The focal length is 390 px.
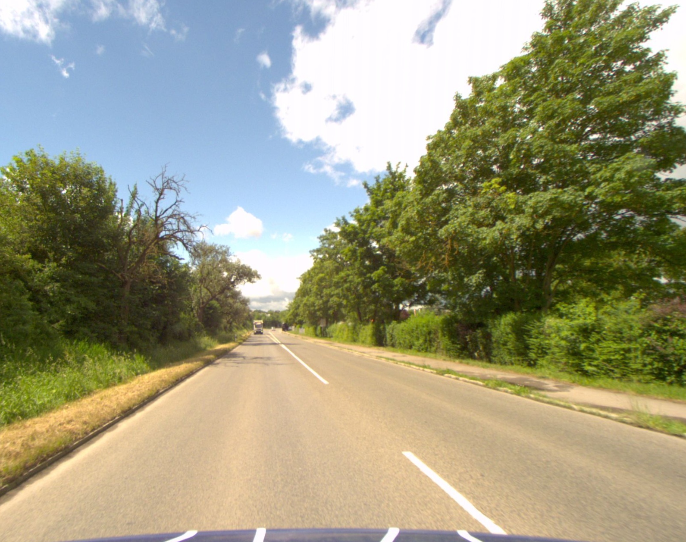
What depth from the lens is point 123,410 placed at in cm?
661

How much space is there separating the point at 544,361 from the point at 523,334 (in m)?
1.89

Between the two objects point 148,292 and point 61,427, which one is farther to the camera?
point 148,292

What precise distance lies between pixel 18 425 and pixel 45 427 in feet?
2.88

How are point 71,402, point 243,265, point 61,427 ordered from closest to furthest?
point 61,427 → point 71,402 → point 243,265

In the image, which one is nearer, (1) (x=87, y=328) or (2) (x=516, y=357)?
(1) (x=87, y=328)

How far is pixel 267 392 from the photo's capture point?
9820 millimetres

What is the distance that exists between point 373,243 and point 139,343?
22.1 metres

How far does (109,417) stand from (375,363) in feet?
46.5

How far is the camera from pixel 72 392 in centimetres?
810

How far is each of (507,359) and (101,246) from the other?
17.6 metres

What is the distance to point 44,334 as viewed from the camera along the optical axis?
1183 centimetres

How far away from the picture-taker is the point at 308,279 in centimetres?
6559

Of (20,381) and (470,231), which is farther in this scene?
(470,231)

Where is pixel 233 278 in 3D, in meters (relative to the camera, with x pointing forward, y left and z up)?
(40.30, 11.66, -0.68)

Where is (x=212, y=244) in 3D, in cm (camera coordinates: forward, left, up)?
(4096, 1413, 296)

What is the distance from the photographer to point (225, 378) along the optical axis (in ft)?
40.2

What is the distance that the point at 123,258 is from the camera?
17178mm

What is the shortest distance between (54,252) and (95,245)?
82.6 inches

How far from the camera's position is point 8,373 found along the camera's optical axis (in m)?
7.96

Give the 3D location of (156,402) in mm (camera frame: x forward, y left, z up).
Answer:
(8160, 4346, -3022)

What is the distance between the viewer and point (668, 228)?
17.8m

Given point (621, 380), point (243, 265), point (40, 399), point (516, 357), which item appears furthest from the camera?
point (243, 265)
